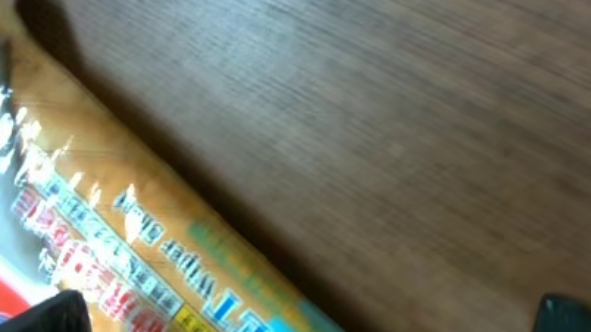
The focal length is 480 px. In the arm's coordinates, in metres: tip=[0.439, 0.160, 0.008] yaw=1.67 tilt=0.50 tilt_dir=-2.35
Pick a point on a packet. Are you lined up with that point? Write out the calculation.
Packet: at (16, 203)
Going straight down, the gripper lands at: (340, 282)
Gap right in the image ~ -0.068 m
Gap up in the image ~ 0.020 m
Image right, in the arm's axes = (cos(yaw), sin(yaw)) = (cos(1.67), sin(1.67)) = (-0.099, 0.995)
Image up, in the arm's axes = (-sin(yaw), cos(yaw)) = (-0.995, -0.099)
Move = gap right * image right + gap up * image up = -0.068 * (-0.099, 0.995) + 0.020 * (-0.995, -0.099) = (-0.013, -0.070) m
New position = tip + move = (0.439, 0.160) + (-0.013, -0.070) = (0.426, 0.090) m
Distance to move = sqrt((-0.013)**2 + (-0.070)**2) = 0.071 m
Lined up (within 0.02 m)? 0.071 >= 0.02, so no
